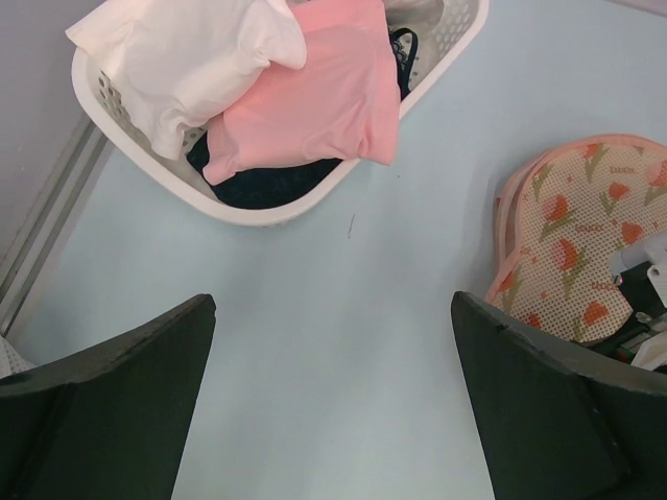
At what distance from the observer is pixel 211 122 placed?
1.065ft

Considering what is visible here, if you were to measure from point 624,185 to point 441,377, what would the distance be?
249 millimetres

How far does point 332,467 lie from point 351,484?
2.0cm

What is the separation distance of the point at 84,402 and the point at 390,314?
0.310m

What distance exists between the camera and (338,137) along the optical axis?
0.936ft

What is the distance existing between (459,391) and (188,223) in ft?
0.937

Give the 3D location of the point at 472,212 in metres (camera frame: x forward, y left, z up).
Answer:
(0.400, -0.137, 0.037)

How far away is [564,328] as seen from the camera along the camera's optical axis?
13.49 inches

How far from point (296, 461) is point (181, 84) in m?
0.298

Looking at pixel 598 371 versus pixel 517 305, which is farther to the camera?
pixel 517 305

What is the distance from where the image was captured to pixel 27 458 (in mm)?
61

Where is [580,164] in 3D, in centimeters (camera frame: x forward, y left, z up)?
(38.3, -23.5, 8.1)

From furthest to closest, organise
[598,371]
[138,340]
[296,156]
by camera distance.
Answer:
1. [296,156]
2. [138,340]
3. [598,371]

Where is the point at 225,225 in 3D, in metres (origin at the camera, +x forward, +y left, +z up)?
(0.378, 0.099, 0.022)

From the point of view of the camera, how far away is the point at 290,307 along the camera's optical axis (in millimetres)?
361

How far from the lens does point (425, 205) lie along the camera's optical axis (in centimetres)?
39.9

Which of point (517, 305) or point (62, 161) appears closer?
point (517, 305)

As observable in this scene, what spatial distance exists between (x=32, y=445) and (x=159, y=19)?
356 millimetres

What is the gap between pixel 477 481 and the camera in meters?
0.332

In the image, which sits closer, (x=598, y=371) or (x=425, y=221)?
(x=598, y=371)

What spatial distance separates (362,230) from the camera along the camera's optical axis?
38.7 centimetres

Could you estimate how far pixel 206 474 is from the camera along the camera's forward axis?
1.047 feet

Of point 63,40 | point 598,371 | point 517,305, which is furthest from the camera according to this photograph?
point 63,40
